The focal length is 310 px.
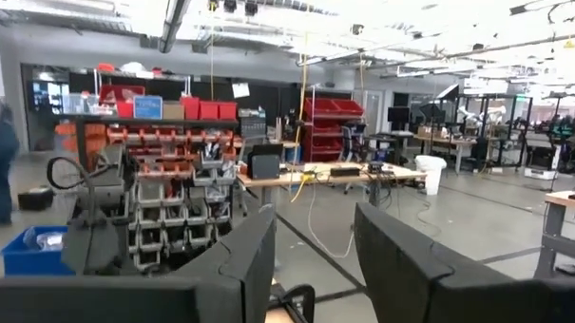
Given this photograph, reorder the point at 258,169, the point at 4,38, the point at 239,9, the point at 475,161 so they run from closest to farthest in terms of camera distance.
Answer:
the point at 258,169
the point at 239,9
the point at 4,38
the point at 475,161

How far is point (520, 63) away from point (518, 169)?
2.05 metres

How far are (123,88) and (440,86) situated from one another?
544.3 centimetres

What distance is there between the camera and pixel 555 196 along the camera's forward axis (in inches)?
79.32

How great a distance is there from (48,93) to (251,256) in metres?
6.53

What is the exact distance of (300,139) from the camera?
16.736 feet

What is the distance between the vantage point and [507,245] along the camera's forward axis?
3.10 metres

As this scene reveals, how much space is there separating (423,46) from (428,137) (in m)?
1.70

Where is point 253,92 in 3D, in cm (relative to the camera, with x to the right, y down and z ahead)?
(-56.9, -113.8, 508.7)

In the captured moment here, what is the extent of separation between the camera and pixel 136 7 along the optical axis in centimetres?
389.6

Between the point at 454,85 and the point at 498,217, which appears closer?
the point at 498,217

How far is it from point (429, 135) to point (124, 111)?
17.887 feet

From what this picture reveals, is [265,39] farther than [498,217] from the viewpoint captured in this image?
Yes

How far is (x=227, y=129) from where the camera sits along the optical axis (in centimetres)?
227.6

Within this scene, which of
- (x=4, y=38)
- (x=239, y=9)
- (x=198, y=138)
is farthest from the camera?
(x=4, y=38)

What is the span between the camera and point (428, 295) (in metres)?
0.06

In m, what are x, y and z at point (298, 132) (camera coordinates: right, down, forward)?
(0.177, -0.456, 4.872)

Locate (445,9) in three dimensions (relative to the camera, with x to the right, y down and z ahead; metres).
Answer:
(2.180, -2.109, 4.254)

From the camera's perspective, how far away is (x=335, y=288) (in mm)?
2325

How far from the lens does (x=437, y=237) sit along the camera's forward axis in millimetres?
3275

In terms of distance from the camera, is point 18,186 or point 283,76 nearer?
point 18,186

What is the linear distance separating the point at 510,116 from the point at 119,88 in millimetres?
6717

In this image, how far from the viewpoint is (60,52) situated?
195.59 inches
